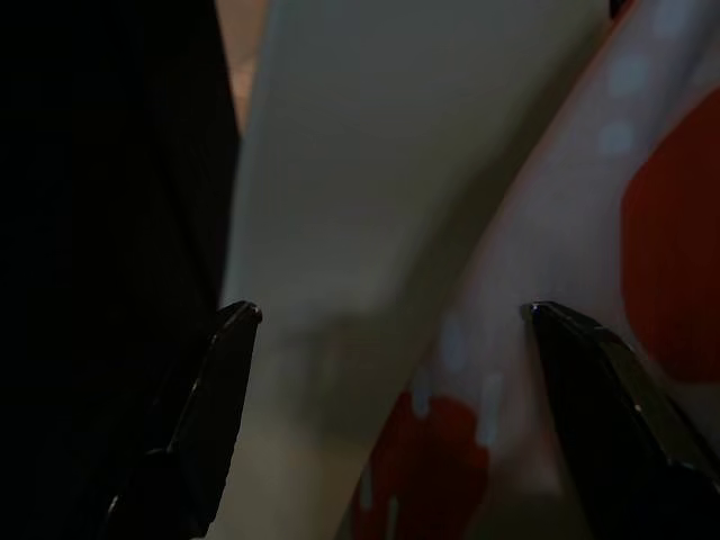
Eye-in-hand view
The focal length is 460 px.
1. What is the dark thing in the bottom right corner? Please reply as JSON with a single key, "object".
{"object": "gripper finger"}
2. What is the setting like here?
It is a very dimly lit spot seen up close, with a plain greyish surface in the middle.
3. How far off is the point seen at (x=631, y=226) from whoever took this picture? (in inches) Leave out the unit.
4.5
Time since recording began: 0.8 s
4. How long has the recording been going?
0.8 seconds
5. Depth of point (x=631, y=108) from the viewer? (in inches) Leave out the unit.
4.4
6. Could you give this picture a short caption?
A dim close-up shows two dark gripper fingers in front of a pale surface with red patches.
